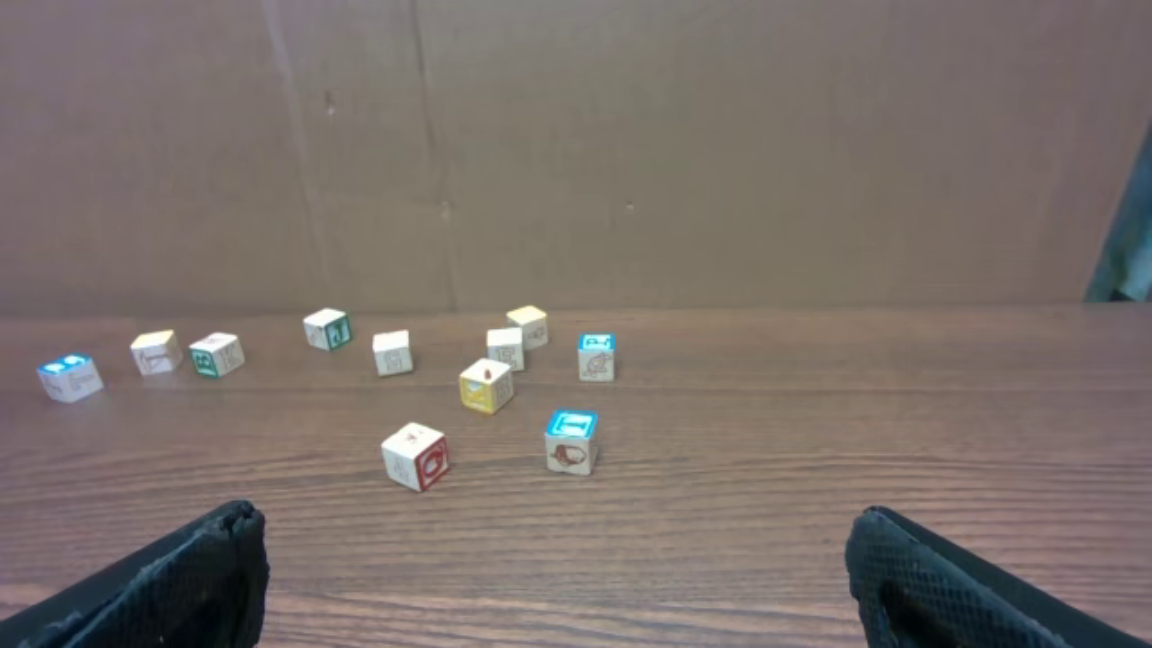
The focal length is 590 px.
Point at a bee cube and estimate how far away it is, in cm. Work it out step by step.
Location: (69, 377)
Edge pixels: (61, 357), (78, 399)
Apparent size = √((78 − 61)² + (399 − 357)²) = 45 px
Physical size ≈ 3.9 cm
Distance = focal length × physical size / apparent size = 590 × 3.9 / 45 = 51.1 cm
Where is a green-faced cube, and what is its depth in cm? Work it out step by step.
Location: (326, 324)
Edge pixels: (308, 340), (348, 319)
Apparent size = √((348 − 308)² + (340 − 319)²) = 45 px
Physical size ≈ 4.3 cm
Distance = focal length × physical size / apparent size = 590 × 4.3 / 45 = 56.4 cm
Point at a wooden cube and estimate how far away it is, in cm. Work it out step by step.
Location: (414, 450)
Edge pixels: (389, 476), (442, 435)
Apparent size = √((442 − 389)² + (476 − 435)²) = 67 px
Physical size ≈ 4.5 cm
Distance = focal length × physical size / apparent size = 590 × 4.5 / 67 = 39.6 cm
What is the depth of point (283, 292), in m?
0.669
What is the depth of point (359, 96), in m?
0.568
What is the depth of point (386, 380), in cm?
52.0
